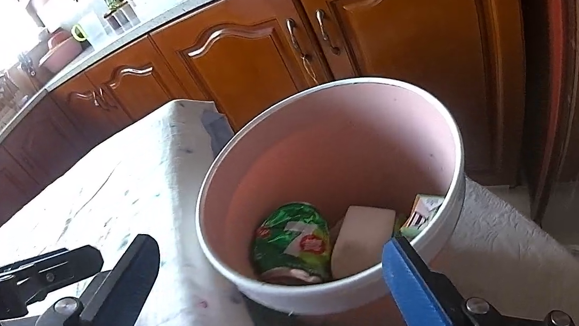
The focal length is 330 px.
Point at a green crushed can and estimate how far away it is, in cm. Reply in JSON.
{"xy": [292, 249], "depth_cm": 28.6}
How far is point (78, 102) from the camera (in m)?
1.268
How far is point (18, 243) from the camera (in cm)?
42.4
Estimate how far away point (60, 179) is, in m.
0.524
